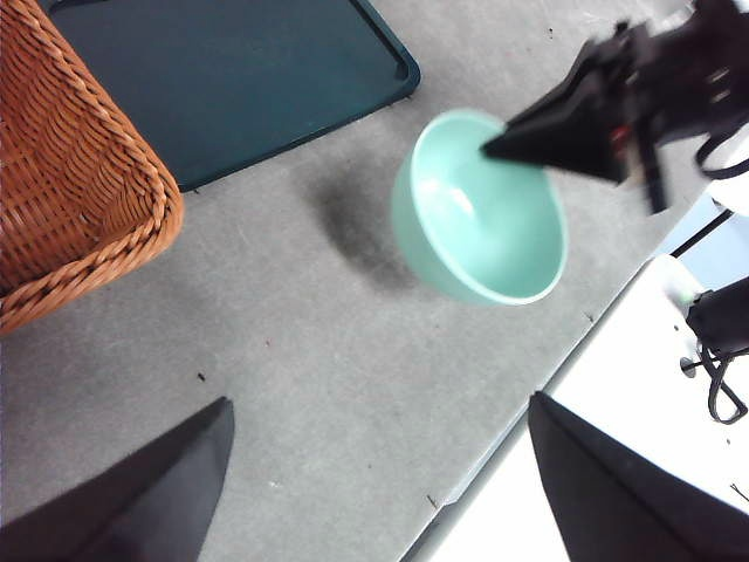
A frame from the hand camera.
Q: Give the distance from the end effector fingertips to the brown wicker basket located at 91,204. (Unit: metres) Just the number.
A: 0.247
